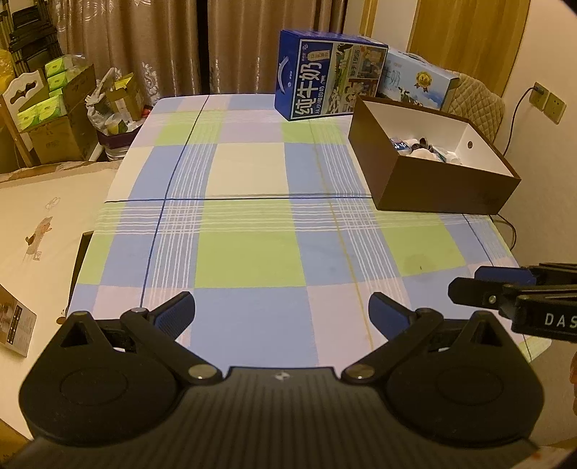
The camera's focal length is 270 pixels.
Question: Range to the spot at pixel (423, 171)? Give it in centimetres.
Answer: ~39.2 cm

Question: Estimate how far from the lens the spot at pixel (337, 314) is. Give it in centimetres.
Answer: ~32.5 cm

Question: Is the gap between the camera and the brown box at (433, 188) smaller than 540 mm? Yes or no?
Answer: Yes

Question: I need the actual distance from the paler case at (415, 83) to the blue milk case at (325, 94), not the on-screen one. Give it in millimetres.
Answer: ~265 mm

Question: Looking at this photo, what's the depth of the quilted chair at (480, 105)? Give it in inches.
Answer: ~28.4 in

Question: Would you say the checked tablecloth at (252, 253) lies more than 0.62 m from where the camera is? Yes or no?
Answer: No

